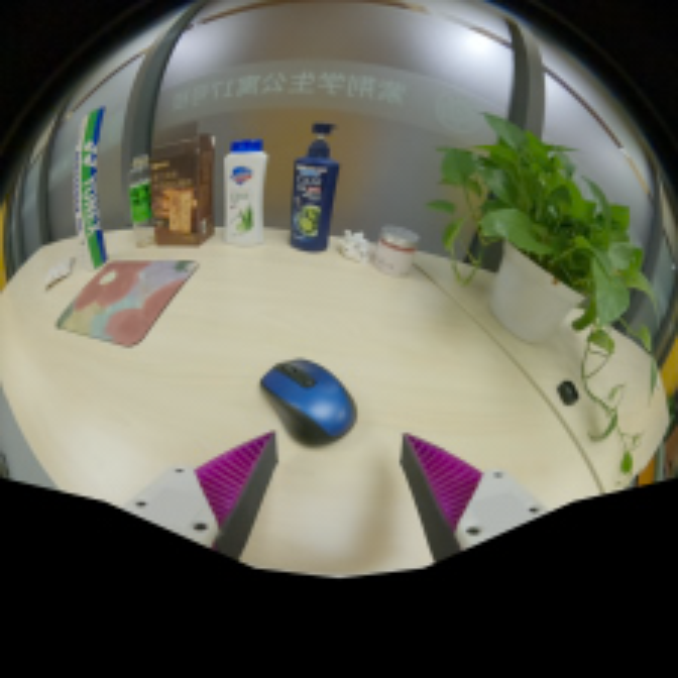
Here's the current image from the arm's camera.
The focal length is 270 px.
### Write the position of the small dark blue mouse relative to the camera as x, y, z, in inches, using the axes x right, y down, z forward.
(-0.8, 2.0, 8.0)

